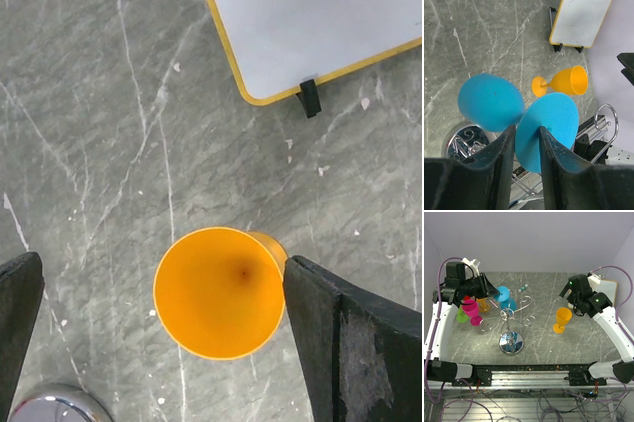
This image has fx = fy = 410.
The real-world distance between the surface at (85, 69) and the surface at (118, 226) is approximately 0.187 metres.
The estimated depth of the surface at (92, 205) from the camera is 0.456 metres.
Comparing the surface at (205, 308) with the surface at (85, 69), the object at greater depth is the surface at (85, 69).
